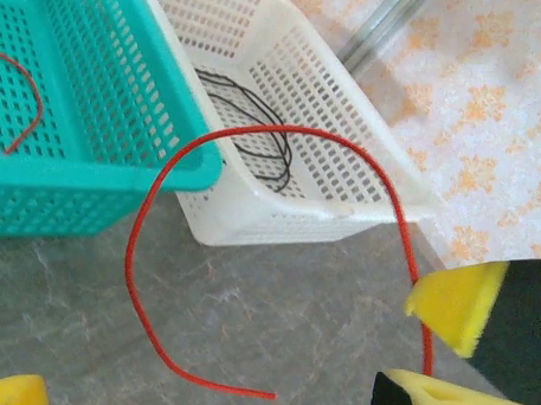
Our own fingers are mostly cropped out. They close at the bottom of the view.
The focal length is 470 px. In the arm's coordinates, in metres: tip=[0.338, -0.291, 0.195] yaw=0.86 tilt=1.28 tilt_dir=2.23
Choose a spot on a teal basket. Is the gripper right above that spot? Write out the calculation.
Teal basket: at (59, 4)
Where the gripper would land: below the image
Offset right in the image ≈ -0.077 m
Offset up in the image ≈ 0.409 m
Image right, in the arm's axes = (cos(yaw), sin(yaw)) = (cos(0.86), sin(0.86)) = (0.652, 0.758)
Image up, in the arm's axes = (-sin(yaw), cos(yaw)) = (-0.758, 0.652)
Move = offset right × image right + offset up × image up = -0.077 × (0.652, 0.758) + 0.409 × (-0.758, 0.652) = (-0.360, 0.208) m
Goal = tip + move = (0.338, -0.291) + (-0.360, 0.208) = (-0.022, -0.083) m
Distance to move = √((-0.360)² + 0.208²) = 0.416 m
Lined up (within 0.02 m)? 0.416 ≥ 0.02, so no
